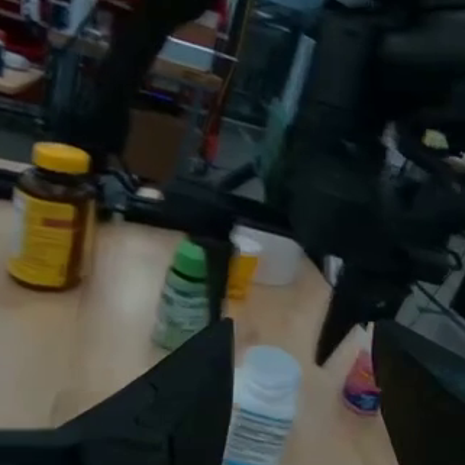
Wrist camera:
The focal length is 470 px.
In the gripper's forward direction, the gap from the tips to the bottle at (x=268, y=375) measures 16.8 cm.
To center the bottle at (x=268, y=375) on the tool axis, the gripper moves 1.0 cm left and 12.0 cm down.
